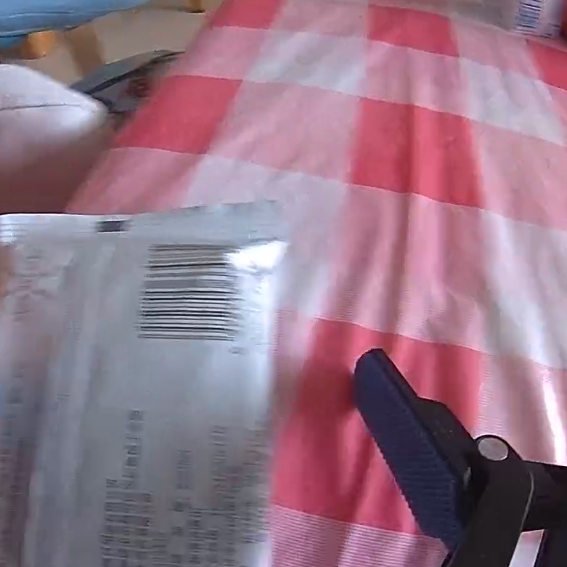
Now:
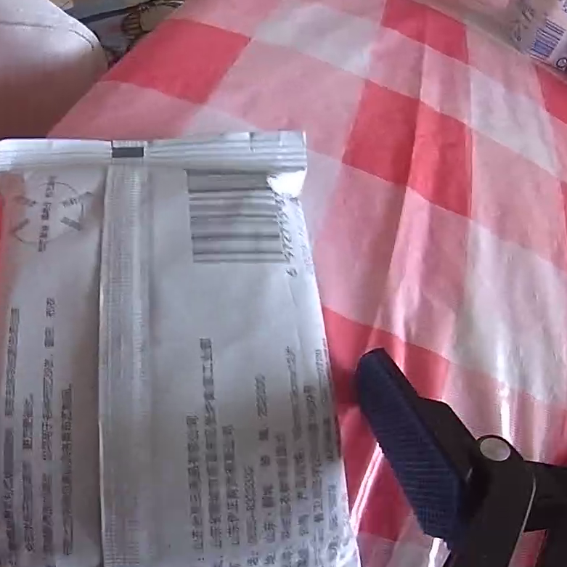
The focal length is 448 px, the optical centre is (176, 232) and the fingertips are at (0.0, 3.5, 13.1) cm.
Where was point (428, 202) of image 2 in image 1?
[438, 203]
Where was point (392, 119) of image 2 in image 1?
[391, 129]
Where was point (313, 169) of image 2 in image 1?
[317, 193]
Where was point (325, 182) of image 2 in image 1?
[330, 204]
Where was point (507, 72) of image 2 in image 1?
[497, 54]
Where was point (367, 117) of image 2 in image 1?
[367, 133]
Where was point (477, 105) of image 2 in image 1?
[473, 95]
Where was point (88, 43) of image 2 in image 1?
[94, 114]
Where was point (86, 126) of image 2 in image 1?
[101, 193]
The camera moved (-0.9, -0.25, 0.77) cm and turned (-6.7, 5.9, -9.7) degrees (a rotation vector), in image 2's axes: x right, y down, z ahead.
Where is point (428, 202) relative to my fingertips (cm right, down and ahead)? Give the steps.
Match in image 1: (438, 203)
Lens distortion: significant, but it mostly cancels in the depth
Corrected for the turn = (438, 203) rotated by (6.7, -5.9, 9.7) degrees = (387, 192)
Disparity in x = 387 - 428 = -41 px
Pixels from centre = 387 - 176 = 211 px
Depth = (focal length * move right - pixels from centre * move ahead) / disparity = (448 * (-0.9) - 211 * 0.77) / (-41) = (-403.2 - 162.47) / (-41) = -565.67 / (-41) = 13.8 cm
Right of the camera ≈ 8.8 cm
Down from the camera ≈ -1.0 cm
Offset = (right, down, depth) - fingertips = (8.8, -1.0, 13.8) - (0.0, 3.5, 13.1) = (8.8, -4.5, 0.7) cm
Would the fingertips close on that exact spot? no
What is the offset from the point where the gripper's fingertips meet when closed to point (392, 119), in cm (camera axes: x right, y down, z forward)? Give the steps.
Match in image 1: (391, 129)
Lens distortion: significant, but it mostly cancels in the depth
Corrected for the turn = (391, 129) rotated by (6.7, -5.9, 9.7) degrees = (360, 112)
Disparity in x = 360 - 392 = -32 px
Pixels from centre = 360 - 176 = 184 px
Depth = (focal length * move right - pixels from centre * move ahead) / disparity = (448 * (-0.9) - 184 * 0.77) / (-32) = (-403.2 - 141.68) / (-32) = -544.88 / (-32) = 17.0 cm
Right of the camera ≈ 9.1 cm
Down from the camera ≈ -4.8 cm
Offset = (right, down, depth) - fingertips = (9.1, -4.8, 17.0) - (0.0, 3.5, 13.1) = (9.1, -8.3, 3.9) cm
Would the fingertips close on that exact spot? no
